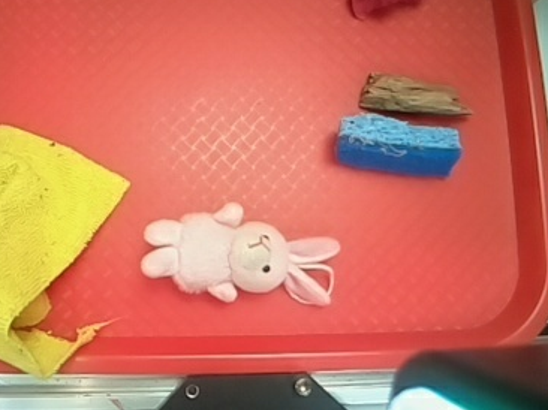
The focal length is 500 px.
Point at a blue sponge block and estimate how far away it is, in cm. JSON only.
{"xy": [397, 145], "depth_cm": 27.4}
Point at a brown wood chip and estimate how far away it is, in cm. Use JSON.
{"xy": [412, 93], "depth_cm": 28.7}
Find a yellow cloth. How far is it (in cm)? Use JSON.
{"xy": [0, 220], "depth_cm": 26.3}
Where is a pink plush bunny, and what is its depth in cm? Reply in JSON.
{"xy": [235, 255], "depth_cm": 26.6}
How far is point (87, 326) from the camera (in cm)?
27.4
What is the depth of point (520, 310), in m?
0.277
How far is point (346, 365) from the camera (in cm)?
26.8
